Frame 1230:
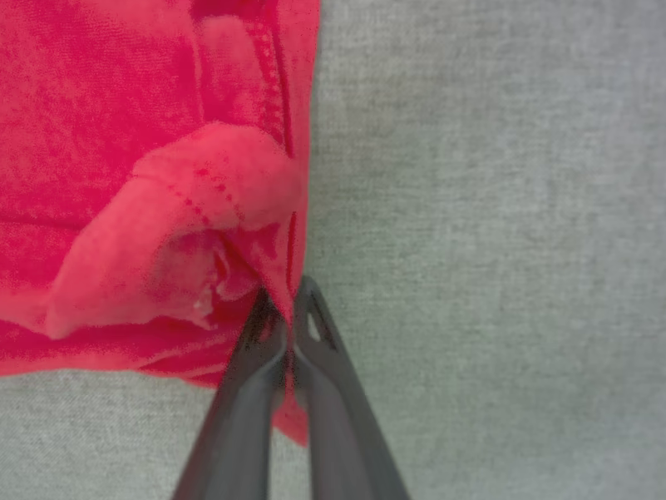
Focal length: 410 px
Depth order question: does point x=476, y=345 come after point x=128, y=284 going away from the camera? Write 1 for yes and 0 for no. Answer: 1
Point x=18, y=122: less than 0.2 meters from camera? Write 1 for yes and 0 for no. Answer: 1
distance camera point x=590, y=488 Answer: 0.140 meters.
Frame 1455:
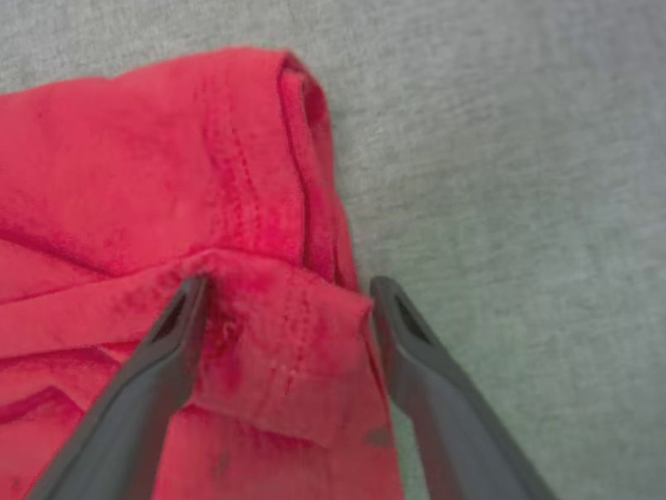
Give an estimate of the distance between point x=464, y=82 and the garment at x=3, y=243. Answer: 0.134 meters.
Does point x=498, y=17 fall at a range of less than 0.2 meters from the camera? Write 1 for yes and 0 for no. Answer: 1
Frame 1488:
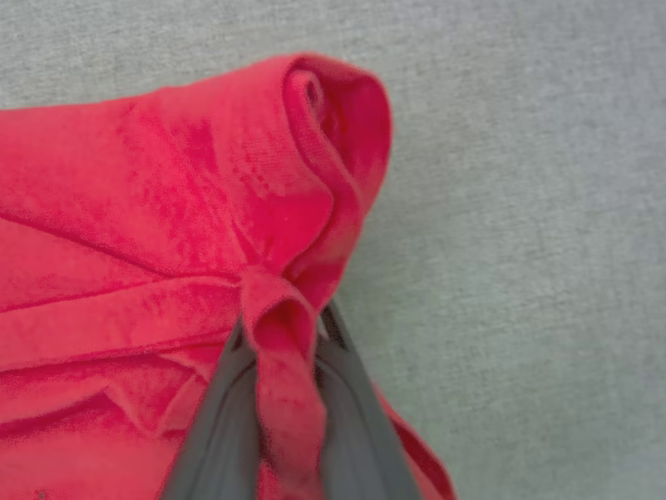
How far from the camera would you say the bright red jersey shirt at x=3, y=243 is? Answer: 0.105 meters.
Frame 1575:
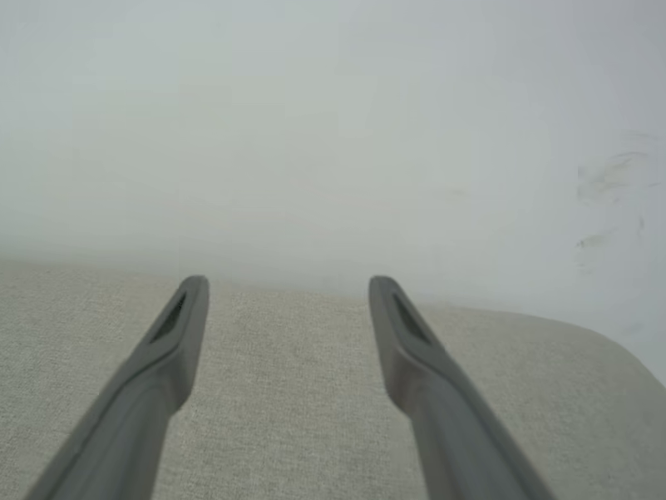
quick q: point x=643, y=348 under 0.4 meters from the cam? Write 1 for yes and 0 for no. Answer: 0
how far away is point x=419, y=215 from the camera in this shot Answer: 0.580 meters.
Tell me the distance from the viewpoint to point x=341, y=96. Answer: 0.505 meters.
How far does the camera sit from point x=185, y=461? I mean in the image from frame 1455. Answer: 0.106 meters.
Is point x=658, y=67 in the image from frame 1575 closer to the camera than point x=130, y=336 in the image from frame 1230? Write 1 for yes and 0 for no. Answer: 0
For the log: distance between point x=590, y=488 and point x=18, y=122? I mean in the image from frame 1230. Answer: 0.205 meters.
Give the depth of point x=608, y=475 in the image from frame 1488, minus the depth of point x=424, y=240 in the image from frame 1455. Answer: 0.030 meters.
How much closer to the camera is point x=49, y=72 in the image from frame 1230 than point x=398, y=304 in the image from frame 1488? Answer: 0.036 meters.
